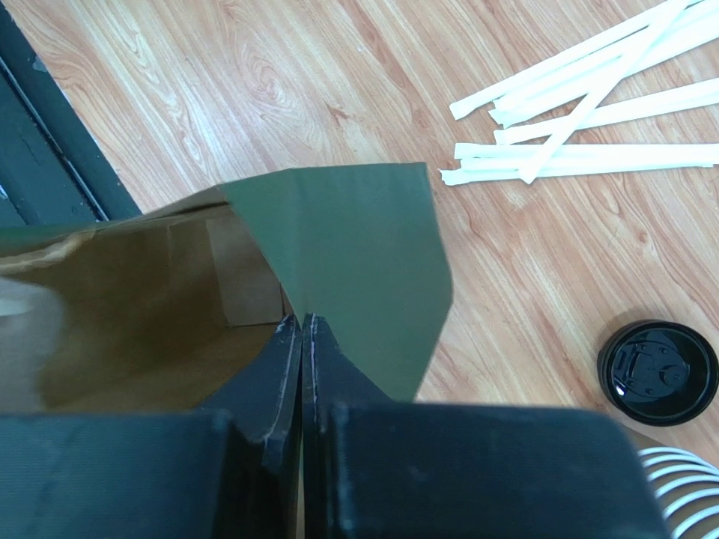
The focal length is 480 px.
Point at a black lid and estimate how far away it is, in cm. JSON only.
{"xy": [659, 373], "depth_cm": 42.3}
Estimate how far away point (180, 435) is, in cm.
3.3
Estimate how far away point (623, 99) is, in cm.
41.9
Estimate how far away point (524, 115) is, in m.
0.423
